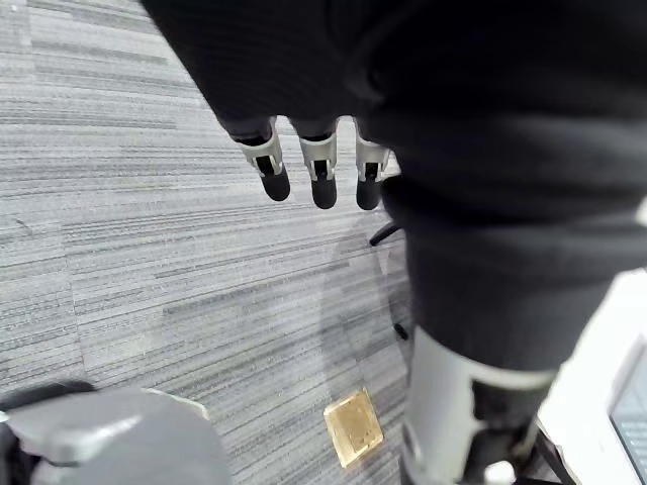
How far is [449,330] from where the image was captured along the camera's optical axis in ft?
0.252

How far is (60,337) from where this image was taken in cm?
43.5

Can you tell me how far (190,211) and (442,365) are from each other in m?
0.586

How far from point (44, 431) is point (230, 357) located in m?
0.299

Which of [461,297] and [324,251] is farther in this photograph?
[324,251]

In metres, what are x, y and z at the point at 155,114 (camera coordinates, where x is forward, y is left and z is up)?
(0.606, 0.350, 0.271)

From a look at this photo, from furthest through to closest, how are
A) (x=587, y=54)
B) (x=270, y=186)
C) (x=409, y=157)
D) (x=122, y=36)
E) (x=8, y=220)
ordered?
1. (x=122, y=36)
2. (x=8, y=220)
3. (x=270, y=186)
4. (x=409, y=157)
5. (x=587, y=54)

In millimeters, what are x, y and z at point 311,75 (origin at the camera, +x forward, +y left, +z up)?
(65, 4, 38)

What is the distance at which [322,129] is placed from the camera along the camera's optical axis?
114 millimetres

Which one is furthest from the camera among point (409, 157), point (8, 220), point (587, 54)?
point (8, 220)

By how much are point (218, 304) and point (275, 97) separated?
1.733 feet

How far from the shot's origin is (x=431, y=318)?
0.261 ft

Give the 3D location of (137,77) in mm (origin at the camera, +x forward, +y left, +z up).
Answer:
(614, 389, 351)

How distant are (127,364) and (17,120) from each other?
43.5cm

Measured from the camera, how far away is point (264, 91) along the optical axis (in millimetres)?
72

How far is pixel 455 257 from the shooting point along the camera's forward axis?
0.066m

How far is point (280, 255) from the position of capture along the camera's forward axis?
641mm

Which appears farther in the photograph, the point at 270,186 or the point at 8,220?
the point at 8,220

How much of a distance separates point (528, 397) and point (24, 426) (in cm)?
35.0

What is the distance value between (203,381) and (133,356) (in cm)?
11.1

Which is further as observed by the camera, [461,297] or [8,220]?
[8,220]

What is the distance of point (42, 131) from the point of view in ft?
1.654

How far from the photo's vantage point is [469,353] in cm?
7.6
